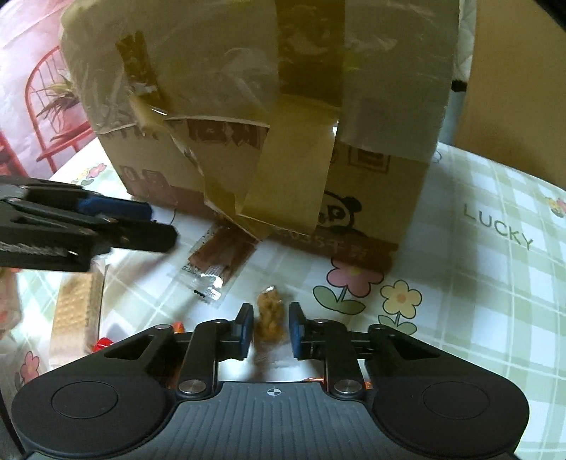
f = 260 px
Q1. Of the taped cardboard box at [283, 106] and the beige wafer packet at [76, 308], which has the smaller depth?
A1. the taped cardboard box

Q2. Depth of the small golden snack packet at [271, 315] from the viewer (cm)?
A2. roughly 15.7 centimetres

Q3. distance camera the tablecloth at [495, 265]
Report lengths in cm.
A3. roughly 17.9 centimetres

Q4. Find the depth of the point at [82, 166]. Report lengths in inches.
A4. roughly 15.3 inches

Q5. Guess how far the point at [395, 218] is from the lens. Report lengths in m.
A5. roughly 0.146 metres

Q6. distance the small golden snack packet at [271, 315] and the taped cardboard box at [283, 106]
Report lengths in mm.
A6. roughly 116 millimetres

